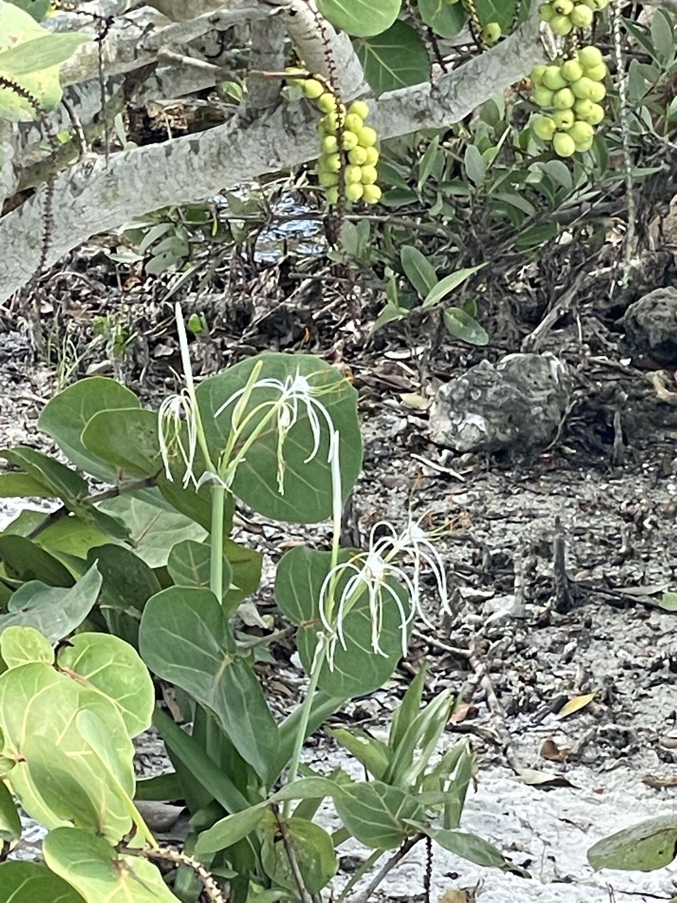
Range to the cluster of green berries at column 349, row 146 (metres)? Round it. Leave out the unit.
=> 2.2
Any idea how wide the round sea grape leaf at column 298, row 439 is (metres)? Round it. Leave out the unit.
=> 0.2
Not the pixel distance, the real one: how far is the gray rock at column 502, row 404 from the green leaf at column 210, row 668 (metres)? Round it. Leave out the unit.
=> 2.0
